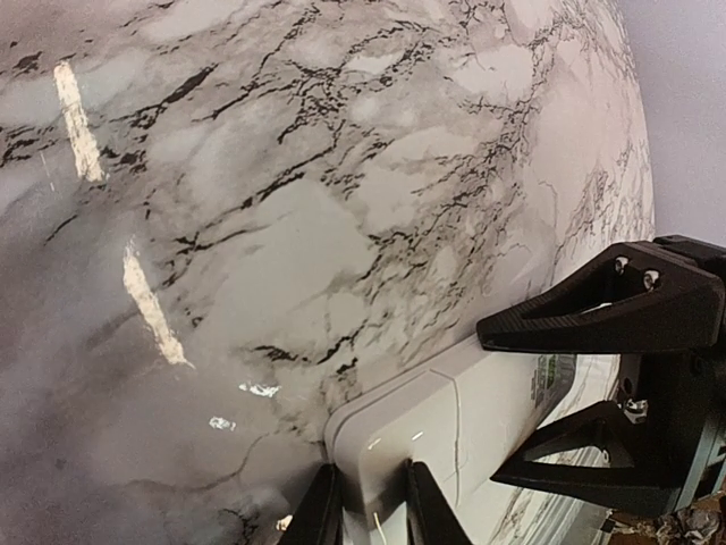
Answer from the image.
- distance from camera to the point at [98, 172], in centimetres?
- About 5.3 cm.
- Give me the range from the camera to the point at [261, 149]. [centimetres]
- About 7.3 cm.
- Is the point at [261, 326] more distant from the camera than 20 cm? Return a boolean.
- False
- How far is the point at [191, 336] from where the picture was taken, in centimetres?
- About 6.7 cm.
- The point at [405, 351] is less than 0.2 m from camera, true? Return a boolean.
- True
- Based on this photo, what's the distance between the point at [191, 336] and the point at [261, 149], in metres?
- About 0.040 m.
